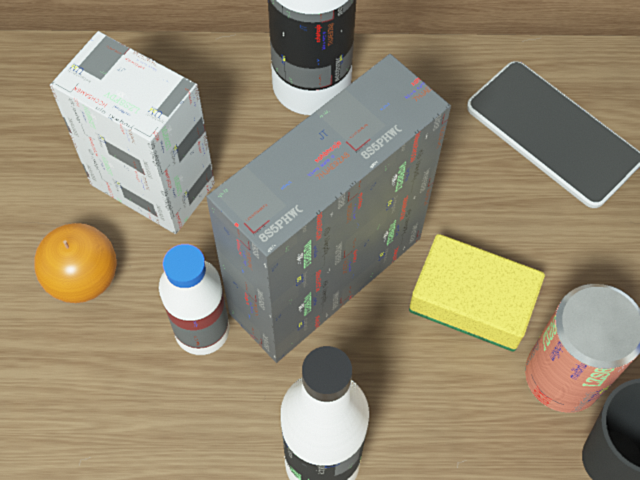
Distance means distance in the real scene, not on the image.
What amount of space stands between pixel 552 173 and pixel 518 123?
6.0cm

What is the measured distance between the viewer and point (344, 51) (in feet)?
2.860

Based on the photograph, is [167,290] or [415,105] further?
[167,290]

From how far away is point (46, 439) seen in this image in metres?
0.802

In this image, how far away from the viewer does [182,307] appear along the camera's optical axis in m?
0.746

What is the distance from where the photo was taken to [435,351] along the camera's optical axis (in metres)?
0.838

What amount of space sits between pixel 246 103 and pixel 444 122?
290 millimetres

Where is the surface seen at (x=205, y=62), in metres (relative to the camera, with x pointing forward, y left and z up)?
(0.965, 0.112, 0.173)

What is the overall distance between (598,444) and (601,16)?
1420 mm

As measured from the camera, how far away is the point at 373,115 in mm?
686

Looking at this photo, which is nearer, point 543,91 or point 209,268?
point 209,268

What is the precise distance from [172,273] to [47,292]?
16.3 centimetres

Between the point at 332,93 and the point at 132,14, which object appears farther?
the point at 132,14

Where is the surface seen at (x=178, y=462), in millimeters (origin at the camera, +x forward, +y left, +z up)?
(795, 114, -179)

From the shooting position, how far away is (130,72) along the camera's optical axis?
30.19 inches

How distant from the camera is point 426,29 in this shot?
195.0 centimetres

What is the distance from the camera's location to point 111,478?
789 millimetres
